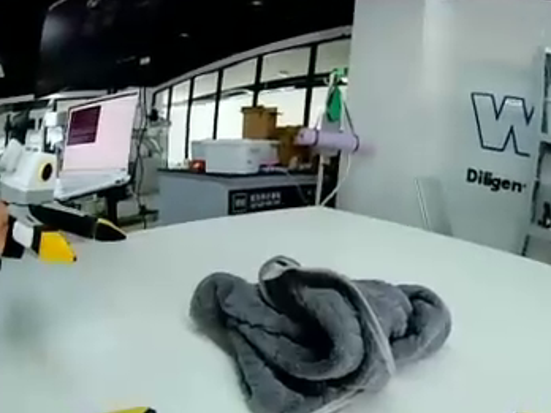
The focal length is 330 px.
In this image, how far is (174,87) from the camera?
709.0cm

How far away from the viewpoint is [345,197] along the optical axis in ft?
10.68

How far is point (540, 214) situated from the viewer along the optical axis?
6.107 feet

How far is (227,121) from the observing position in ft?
19.15

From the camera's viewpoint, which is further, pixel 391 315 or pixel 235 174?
pixel 235 174

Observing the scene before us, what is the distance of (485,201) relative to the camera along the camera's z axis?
229.5 cm

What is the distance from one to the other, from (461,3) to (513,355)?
10.528 ft

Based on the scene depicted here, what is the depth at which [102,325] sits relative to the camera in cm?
37.9

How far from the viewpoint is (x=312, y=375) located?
0.25 meters

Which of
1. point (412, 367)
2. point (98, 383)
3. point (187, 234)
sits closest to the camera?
point (98, 383)

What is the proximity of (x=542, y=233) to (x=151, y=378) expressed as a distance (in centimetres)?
211.9

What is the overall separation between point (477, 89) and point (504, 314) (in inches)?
101.55

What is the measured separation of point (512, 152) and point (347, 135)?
1382mm

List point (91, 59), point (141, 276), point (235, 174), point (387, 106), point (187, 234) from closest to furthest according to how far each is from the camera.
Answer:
point (141, 276), point (187, 234), point (235, 174), point (387, 106), point (91, 59)

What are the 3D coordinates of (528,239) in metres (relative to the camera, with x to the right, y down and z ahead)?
(1.784, 0.181, 1.874)

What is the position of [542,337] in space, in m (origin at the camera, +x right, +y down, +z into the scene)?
(0.374, 0.177, 0.332)

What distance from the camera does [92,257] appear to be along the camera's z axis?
64.0cm

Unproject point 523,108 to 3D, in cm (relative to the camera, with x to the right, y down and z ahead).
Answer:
(187.3, -86.6, 201.0)

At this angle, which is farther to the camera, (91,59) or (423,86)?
(91,59)

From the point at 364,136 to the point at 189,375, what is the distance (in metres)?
3.07

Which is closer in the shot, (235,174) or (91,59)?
(235,174)

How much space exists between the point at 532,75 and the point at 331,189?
2.18 meters

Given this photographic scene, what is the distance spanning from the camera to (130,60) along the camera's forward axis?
527.2 cm
